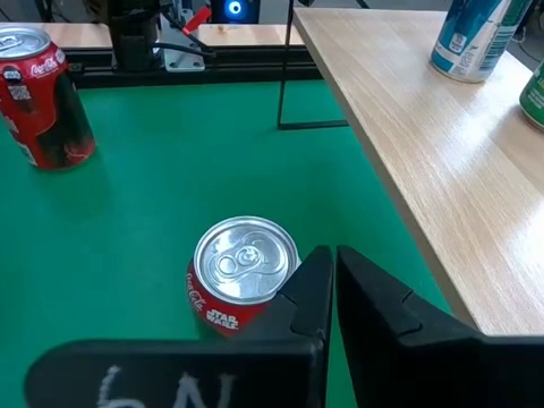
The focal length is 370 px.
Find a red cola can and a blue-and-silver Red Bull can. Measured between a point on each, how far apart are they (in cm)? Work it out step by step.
Red cola can: pixel (18, 60), depth ≈ 29.0 cm
Blue-and-silver Red Bull can: pixel (482, 23), depth ≈ 26.9 cm
Difference across the image ≈ 35.9 cm
Depth difference = 29.0 - 26.9 = 2.1 cm
Distance = sqrt(difference across the image^2 + depth difference^2) = sqrt(35.9^2 + 2.1^2) = 36.0 cm
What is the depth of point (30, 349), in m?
0.260
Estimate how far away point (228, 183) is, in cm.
39.0
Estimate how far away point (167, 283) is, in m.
0.306
